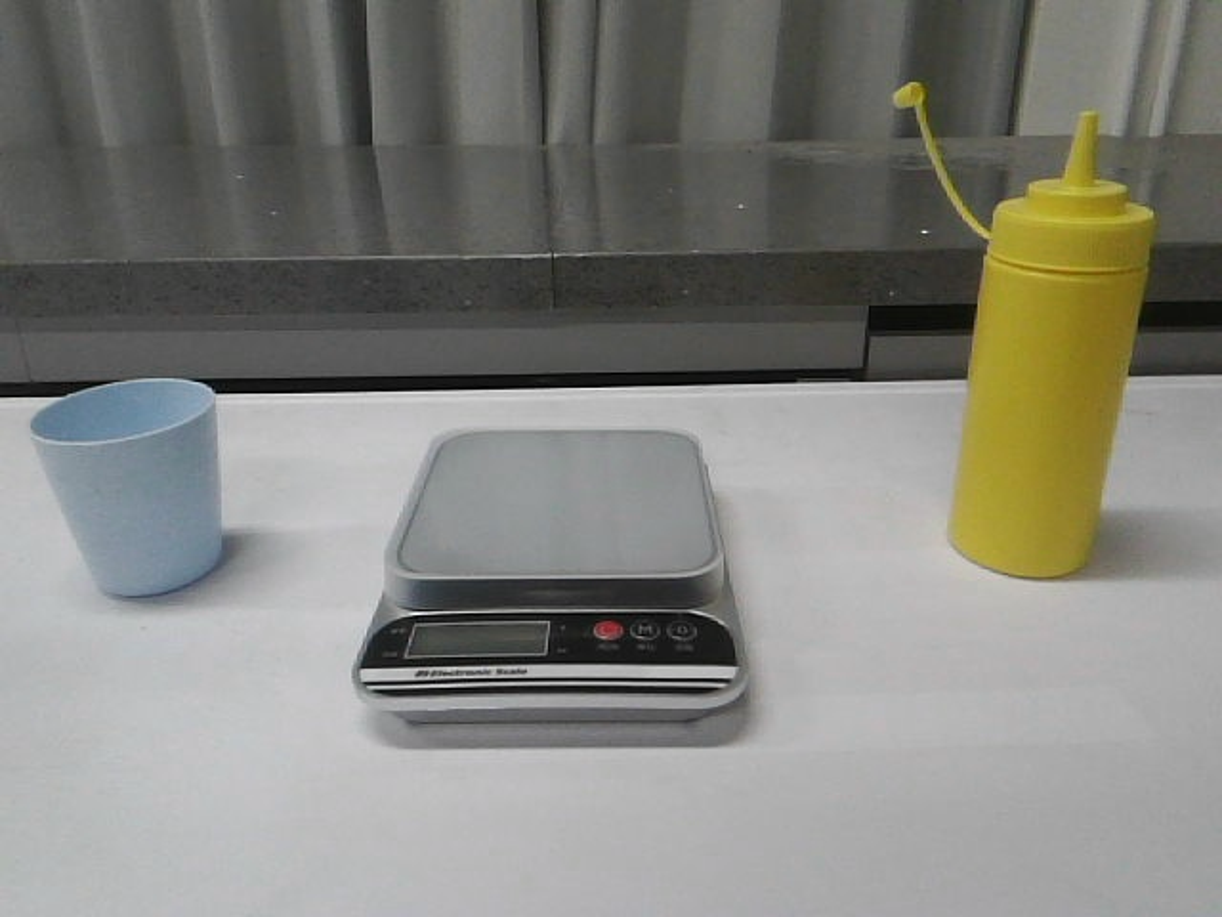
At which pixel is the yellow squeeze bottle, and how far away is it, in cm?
(1054, 325), 38.9 cm
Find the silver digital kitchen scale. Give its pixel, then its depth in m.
(533, 575), 0.378 m
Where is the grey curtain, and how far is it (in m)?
(77, 75), 1.257 m
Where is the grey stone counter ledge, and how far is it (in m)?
(713, 224), 1.291 m
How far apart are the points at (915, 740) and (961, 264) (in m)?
0.391
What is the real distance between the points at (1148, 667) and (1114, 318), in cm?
14.1
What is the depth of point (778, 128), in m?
1.204
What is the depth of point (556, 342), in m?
0.668
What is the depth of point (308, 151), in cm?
129.3
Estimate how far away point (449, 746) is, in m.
0.339
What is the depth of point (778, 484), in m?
0.523
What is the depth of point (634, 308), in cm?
65.0
